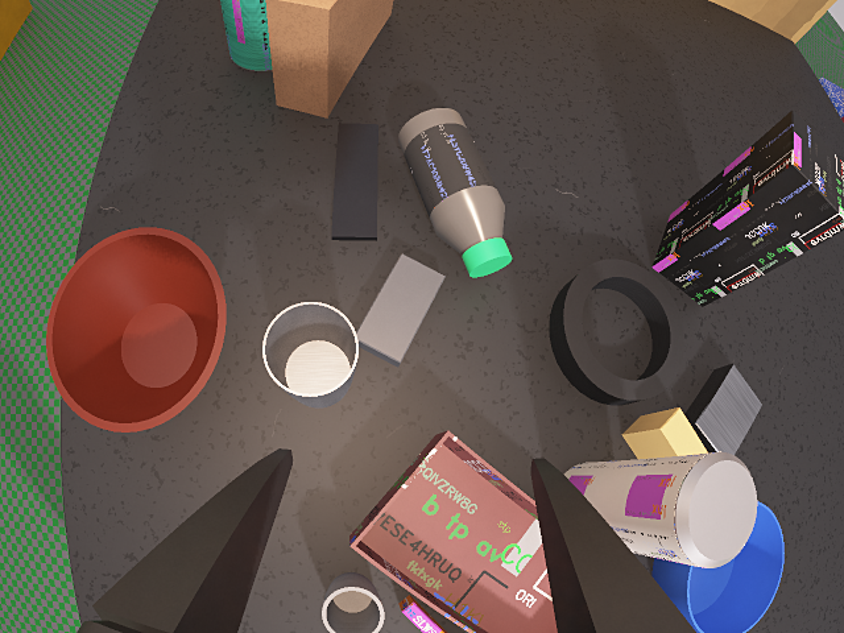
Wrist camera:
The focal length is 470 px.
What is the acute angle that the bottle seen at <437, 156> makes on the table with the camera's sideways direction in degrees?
70 deg

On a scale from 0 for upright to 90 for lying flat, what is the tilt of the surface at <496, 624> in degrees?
90 deg

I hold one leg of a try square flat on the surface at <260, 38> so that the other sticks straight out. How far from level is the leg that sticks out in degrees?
0 deg

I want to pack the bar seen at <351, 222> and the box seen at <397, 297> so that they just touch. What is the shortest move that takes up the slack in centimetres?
2.2 centimetres

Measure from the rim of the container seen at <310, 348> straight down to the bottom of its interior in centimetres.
6.2 centimetres

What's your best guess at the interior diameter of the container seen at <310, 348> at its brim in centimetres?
4.4 centimetres

